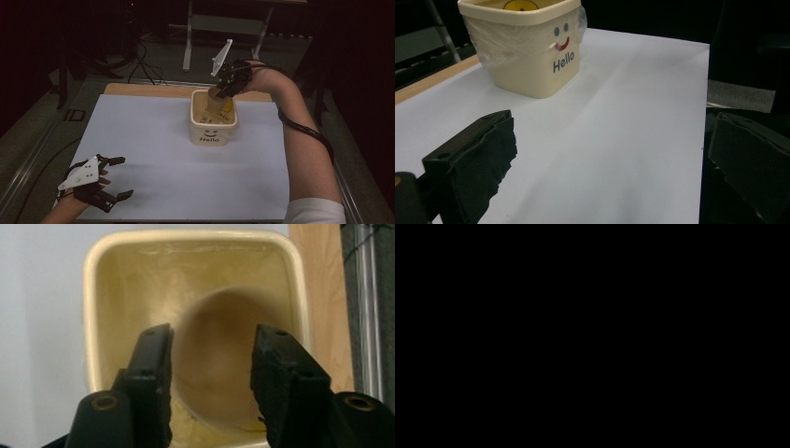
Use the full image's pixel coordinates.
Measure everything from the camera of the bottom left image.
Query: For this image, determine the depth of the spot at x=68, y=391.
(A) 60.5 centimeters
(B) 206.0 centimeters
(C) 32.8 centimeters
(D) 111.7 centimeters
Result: C
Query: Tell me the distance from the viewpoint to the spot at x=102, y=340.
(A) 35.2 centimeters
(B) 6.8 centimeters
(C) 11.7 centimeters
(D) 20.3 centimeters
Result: D
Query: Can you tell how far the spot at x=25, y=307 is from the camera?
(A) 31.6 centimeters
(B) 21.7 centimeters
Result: A
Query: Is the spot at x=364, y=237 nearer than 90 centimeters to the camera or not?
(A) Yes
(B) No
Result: B
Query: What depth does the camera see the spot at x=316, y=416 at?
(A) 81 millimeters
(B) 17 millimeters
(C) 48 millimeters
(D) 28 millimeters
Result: A
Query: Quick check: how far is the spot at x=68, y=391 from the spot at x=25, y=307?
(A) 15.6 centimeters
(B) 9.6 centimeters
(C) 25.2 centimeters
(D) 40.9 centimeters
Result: B
